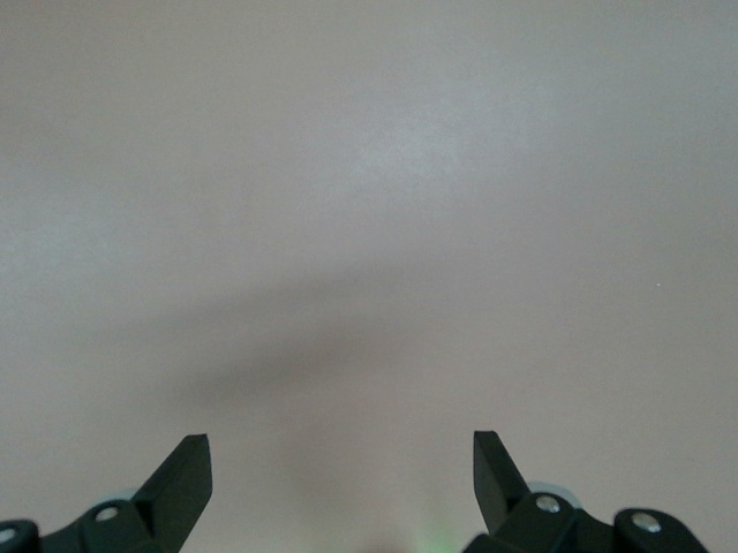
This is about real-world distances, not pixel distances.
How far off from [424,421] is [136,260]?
0.467m

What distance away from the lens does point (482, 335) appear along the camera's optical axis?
634mm

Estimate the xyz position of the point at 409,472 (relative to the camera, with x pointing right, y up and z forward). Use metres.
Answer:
(0.057, -0.293, 0.668)

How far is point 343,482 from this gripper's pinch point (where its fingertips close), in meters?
0.564

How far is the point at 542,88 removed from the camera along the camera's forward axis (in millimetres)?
579

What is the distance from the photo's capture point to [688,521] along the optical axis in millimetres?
681

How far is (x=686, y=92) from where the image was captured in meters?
0.580

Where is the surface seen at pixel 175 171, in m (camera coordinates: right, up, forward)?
(-0.262, 0.143, 0.593)

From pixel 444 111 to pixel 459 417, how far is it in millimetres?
431

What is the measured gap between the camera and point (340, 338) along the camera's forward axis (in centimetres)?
63.3

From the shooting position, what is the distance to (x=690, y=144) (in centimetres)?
59.0

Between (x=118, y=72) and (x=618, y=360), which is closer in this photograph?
(x=118, y=72)

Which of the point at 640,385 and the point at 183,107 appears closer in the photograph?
the point at 183,107

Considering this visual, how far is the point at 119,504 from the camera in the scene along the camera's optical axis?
11.0cm

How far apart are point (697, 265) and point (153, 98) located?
0.771 m

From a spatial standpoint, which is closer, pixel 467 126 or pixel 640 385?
pixel 467 126

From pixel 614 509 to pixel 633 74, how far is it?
24.83 inches

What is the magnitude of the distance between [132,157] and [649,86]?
2.261ft

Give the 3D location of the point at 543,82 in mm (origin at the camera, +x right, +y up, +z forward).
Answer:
(224, 256, 577)

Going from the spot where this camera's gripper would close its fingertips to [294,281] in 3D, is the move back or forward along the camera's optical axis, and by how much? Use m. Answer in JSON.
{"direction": "forward", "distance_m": 0.456}

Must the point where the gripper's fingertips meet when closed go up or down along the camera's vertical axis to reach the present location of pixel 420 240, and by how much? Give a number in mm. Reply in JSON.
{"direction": "up", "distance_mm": 112}

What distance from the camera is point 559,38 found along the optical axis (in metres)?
0.569

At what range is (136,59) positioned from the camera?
0.570 meters

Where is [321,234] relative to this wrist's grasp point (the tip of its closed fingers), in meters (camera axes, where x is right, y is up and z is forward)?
(-0.058, 0.120, 0.446)

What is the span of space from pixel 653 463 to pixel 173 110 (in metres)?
0.852
